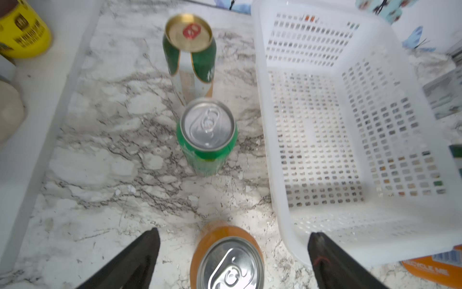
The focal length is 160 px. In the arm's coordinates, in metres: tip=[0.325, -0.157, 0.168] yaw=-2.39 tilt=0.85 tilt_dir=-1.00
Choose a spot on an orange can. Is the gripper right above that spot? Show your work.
Orange can: at (227, 263)
Spot straight below the gripper: (211, 223)
Gap right in the image ~ 0.004 m
Gap up in the image ~ -0.023 m
Image right, in the arm's axes = (cos(yaw), sin(yaw)) = (cos(-2.39), sin(-2.39)) = (-0.731, -0.683)
Image up, in the arm's axes = (-sin(yaw), cos(yaw)) = (0.683, -0.731)
Move = gap right * image right + gap up * image up = 0.004 * (-0.731, -0.683) + (-0.023) * (0.683, -0.731) = (-0.019, 0.014) m
Target = tip + move = (0.325, -0.157) + (-0.019, 0.014) = (0.306, -0.143) m
Distance to move = sqrt((-0.019)**2 + 0.014**2) = 0.024 m
Lined up (within 0.02 m)? 0.024 >= 0.02, so no
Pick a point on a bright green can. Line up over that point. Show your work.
Bright green can: at (206, 128)
Spot straight below the gripper: (211, 223)
Gap right in the image ~ -0.019 m
Gap up in the image ~ 0.086 m
Image right, in the arm's axes = (cos(yaw), sin(yaw)) = (cos(-2.39), sin(-2.39)) = (-0.731, -0.683)
Image up, in the arm's axes = (-sin(yaw), cos(yaw)) = (0.683, -0.731)
Move = gap right * image right + gap up * image up = -0.019 * (-0.731, -0.683) + 0.086 * (0.683, -0.731) = (0.073, -0.050) m
Target = tip + move = (0.325, -0.157) + (0.073, -0.050) = (0.398, -0.207) m
Distance to move = sqrt(0.073**2 + (-0.050)**2) = 0.088 m
Already lined up (within 0.02 m)? 0.088 >= 0.02, so no
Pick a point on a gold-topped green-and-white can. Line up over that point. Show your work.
Gold-topped green-and-white can: at (188, 41)
Spot straight below the gripper: (211, 223)
Gap right in the image ~ -0.045 m
Gap up in the image ~ 0.187 m
Image right, in the arm's axes = (cos(yaw), sin(yaw)) = (cos(-2.39), sin(-2.39)) = (-0.731, -0.683)
Image up, in the arm's axes = (-sin(yaw), cos(yaw)) = (0.683, -0.731)
Move = gap right * image right + gap up * image up = -0.045 * (-0.731, -0.683) + 0.187 * (0.683, -0.731) = (0.161, -0.106) m
Target = tip + move = (0.325, -0.157) + (0.161, -0.106) = (0.486, -0.263) m
Distance to move = sqrt(0.161**2 + (-0.106)**2) = 0.193 m
Already lined up (within 0.02 m)? 0.193 >= 0.02, so no
